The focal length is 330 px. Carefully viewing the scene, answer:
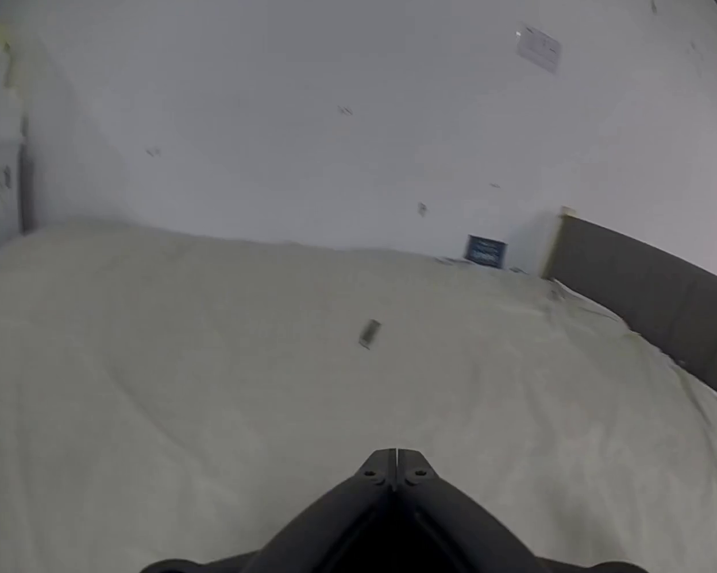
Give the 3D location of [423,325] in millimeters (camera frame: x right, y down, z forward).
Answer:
(129, 78, 637)

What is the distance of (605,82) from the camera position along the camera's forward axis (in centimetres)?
100.1

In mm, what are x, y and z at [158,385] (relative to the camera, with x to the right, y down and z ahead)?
(-255, 118, 352)

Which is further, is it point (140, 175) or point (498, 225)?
point (498, 225)

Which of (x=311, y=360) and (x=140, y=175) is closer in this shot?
(x=311, y=360)

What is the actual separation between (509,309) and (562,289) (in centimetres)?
36.4

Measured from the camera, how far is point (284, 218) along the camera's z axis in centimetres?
109.9

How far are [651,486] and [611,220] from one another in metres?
1.44

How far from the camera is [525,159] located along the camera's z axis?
1.12 m

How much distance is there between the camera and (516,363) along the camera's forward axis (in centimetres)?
54.9

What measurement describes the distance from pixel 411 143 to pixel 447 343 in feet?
2.54

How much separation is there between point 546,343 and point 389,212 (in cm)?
70.8

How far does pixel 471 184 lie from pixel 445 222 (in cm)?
17.8

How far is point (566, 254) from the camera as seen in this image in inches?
43.26

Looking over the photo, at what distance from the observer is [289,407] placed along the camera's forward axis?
371mm

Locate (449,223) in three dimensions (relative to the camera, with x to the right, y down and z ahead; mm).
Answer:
(340, -243, 1189)

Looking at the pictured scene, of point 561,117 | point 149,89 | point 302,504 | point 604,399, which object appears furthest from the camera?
point 561,117

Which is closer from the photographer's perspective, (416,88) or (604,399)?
(604,399)

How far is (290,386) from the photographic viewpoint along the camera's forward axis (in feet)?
1.34

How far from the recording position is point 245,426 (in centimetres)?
33.0

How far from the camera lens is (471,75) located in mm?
982

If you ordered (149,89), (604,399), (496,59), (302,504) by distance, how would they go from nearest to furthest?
(302,504) → (604,399) → (149,89) → (496,59)

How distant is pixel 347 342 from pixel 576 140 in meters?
1.33
